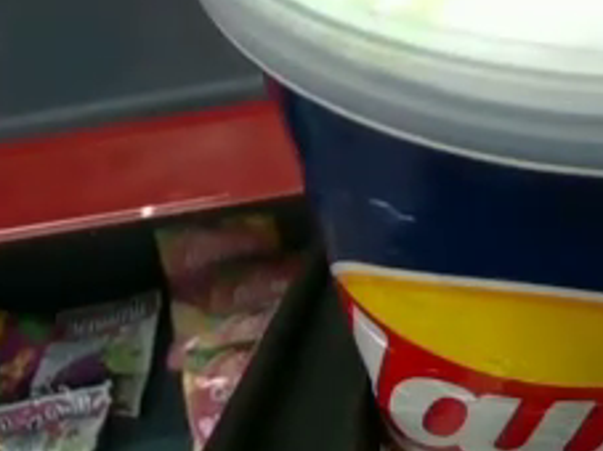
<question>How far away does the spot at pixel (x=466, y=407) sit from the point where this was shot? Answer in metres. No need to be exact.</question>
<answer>0.07 m</answer>
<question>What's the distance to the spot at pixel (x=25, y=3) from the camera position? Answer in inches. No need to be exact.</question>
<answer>18 in</answer>
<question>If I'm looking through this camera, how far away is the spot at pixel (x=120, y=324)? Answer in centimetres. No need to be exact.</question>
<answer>83 cm</answer>
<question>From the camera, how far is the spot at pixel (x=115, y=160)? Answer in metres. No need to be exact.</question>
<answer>0.37 m</answer>
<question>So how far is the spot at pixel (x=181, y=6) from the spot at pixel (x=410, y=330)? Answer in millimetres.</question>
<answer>364 mm</answer>
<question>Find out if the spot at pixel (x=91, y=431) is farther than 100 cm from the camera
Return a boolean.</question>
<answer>false</answer>
